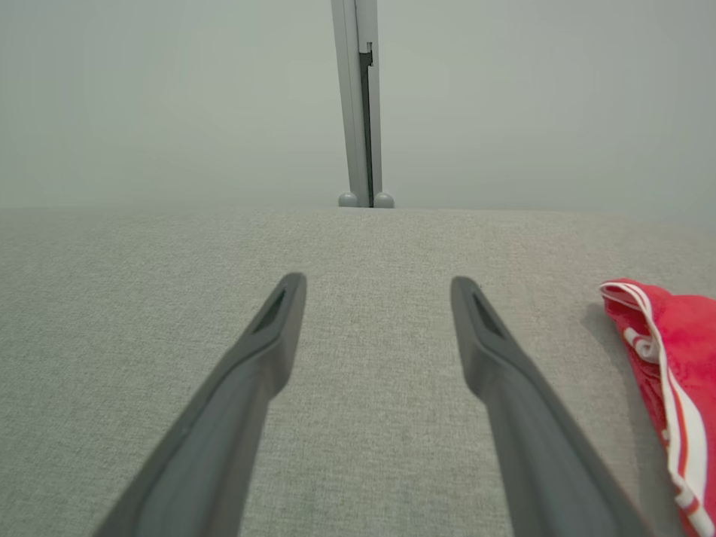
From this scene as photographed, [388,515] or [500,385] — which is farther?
[388,515]

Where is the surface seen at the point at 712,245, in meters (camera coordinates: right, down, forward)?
(0.358, -0.023, 0.337)

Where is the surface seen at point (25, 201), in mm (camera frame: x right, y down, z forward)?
(-785, -159, 887)

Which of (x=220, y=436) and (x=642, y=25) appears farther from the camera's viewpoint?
(x=642, y=25)

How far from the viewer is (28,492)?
0.645 feet

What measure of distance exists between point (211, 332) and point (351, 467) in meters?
0.14

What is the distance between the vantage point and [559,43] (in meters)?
0.51

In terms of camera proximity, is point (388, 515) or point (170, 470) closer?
point (170, 470)

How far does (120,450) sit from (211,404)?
192 mm

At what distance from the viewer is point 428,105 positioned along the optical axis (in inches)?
23.68

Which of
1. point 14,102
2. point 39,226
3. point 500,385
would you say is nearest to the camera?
point 500,385

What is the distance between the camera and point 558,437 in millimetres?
61

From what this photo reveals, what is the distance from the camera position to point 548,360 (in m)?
0.23

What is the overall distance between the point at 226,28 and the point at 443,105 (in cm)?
37.0

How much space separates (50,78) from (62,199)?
0.907ft

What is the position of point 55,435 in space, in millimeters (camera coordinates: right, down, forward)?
(-179, 99, 220)

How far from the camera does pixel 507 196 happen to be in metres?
0.67

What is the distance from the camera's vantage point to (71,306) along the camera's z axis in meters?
0.31

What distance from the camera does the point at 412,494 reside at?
0.589 ft

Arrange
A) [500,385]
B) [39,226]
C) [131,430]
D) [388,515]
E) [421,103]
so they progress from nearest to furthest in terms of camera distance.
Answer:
[500,385], [388,515], [131,430], [39,226], [421,103]

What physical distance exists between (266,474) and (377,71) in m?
0.59

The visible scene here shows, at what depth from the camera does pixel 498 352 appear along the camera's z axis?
3.10 inches

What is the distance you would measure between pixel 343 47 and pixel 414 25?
4.51 inches
